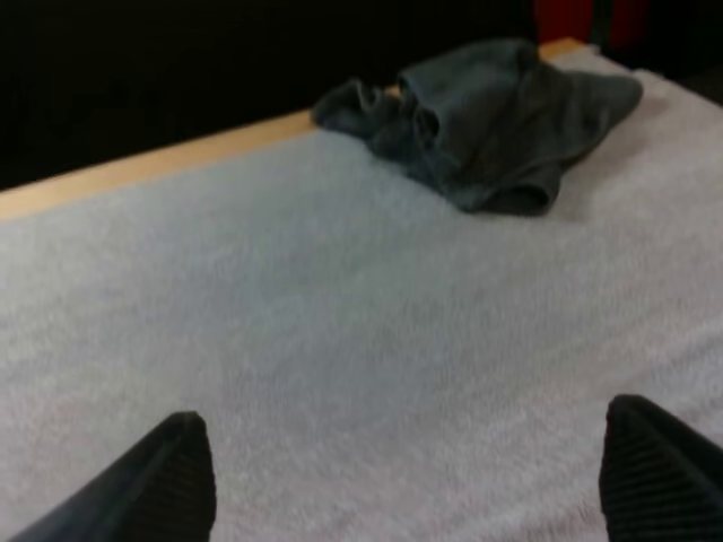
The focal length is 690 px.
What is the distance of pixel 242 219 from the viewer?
0.655 m

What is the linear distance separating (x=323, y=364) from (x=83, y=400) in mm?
171

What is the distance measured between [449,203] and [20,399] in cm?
39.5

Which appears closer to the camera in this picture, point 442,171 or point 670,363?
point 670,363

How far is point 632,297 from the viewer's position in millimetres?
543

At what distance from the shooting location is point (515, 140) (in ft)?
2.189

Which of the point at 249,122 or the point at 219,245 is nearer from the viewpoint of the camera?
the point at 219,245

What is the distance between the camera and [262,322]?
0.544 m

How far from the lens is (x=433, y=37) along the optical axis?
2.950 ft

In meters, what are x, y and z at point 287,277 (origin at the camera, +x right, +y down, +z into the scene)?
(-0.076, -0.005, 0.586)

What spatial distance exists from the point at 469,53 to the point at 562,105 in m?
0.112

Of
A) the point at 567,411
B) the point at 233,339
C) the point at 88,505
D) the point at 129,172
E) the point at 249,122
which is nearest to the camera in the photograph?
the point at 88,505

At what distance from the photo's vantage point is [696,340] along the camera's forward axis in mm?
503

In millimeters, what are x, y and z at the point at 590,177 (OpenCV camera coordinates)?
(210, -103, 680)

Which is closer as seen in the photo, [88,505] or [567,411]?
[88,505]

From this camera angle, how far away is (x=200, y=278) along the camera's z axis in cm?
59.1

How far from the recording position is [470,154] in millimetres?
644

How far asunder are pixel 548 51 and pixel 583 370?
0.568 meters

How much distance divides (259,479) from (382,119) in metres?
0.413

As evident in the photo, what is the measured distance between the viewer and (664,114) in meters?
0.775

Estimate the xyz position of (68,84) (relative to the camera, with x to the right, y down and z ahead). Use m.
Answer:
(-0.343, -0.221, 0.772)

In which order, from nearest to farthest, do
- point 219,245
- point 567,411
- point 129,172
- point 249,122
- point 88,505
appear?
point 88,505, point 567,411, point 219,245, point 129,172, point 249,122

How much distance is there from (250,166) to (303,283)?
0.209 metres
